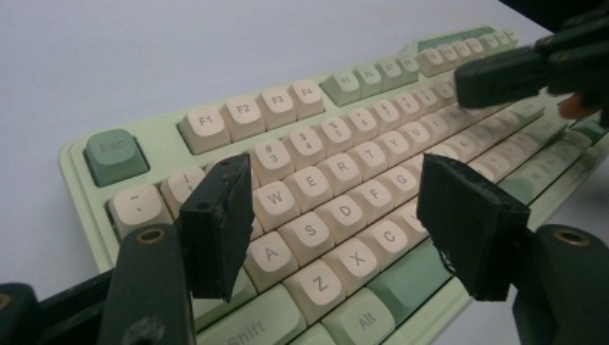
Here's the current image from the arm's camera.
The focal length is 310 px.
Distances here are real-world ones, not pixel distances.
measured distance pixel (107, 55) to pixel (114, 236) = 152 millimeters
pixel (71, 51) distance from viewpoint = 199 millimeters
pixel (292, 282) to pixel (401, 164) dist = 85 millimeters
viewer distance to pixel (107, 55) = 204 millimeters
